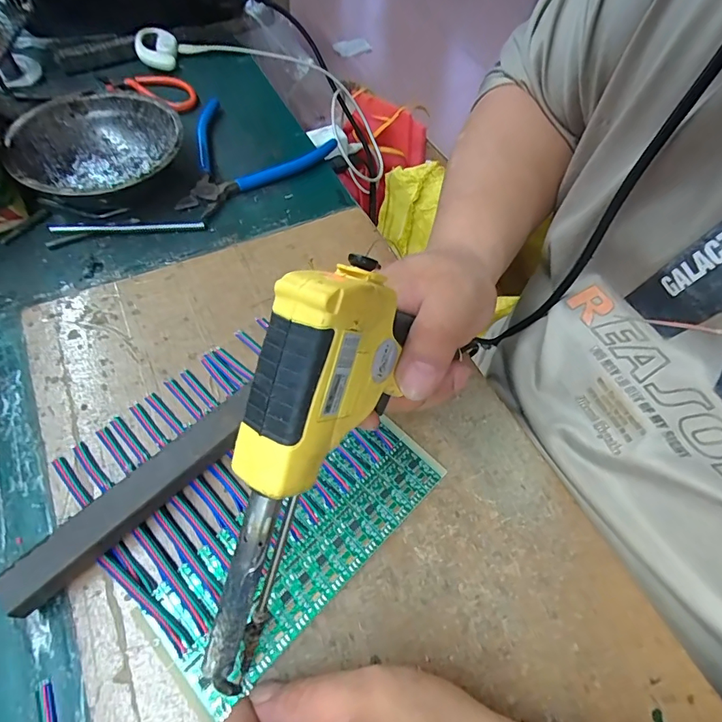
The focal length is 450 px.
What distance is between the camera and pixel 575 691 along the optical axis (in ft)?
0.693

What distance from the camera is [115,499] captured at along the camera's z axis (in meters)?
0.227

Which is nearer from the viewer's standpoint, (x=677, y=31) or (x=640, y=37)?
(x=677, y=31)

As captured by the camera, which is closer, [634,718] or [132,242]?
[634,718]

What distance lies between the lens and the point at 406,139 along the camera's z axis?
33.86 inches

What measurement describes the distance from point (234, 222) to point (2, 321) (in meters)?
0.174

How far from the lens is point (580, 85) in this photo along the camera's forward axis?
0.932 ft

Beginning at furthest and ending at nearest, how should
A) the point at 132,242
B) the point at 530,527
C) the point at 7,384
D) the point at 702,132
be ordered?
the point at 132,242, the point at 7,384, the point at 530,527, the point at 702,132

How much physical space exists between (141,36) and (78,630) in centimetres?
52.5

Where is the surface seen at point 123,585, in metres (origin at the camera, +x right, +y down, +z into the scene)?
(-0.118, 0.112, 0.221)

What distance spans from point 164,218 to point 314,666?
12.57 inches

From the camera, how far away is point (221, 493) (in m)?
0.249

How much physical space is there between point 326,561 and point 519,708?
0.111 m

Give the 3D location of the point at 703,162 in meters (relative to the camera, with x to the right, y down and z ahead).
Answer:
(0.157, -0.091, 0.203)

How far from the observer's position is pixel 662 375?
239 mm

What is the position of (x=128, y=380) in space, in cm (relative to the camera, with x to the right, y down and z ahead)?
(-14.7, 1.2, 28.1)

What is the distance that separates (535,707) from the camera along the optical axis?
0.680 ft

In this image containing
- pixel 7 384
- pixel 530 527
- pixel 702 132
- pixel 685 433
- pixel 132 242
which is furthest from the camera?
pixel 132 242

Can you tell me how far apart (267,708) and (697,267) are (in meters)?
0.280

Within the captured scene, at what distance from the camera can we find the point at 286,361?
15.8 cm

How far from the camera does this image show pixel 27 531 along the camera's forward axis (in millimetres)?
237

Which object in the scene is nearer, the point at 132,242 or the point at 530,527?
the point at 530,527

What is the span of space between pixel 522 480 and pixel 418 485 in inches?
2.47
